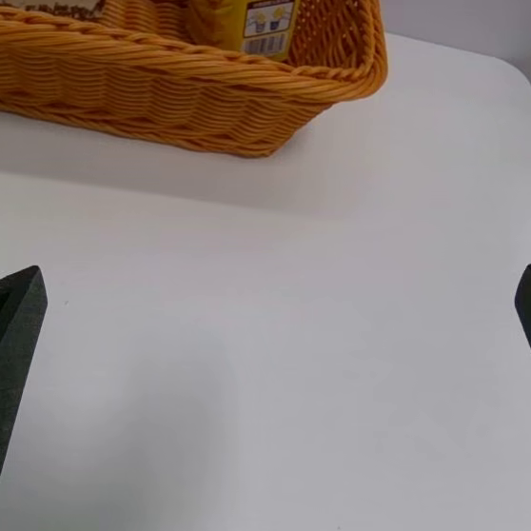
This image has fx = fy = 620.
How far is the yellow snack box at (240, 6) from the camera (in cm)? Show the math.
Actual span ≈ 6.8 cm
Opposite edges: (189, 0), (296, 13)
Apparent span = √((296 − 189)² + (13 − 0)²) = 108 px
Depth = focal length × actual span / apparent span = 620 × 6.8 / 108 = 39.0 cm
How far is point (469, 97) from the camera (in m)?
0.47
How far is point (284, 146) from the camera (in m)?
0.40
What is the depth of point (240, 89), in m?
0.31
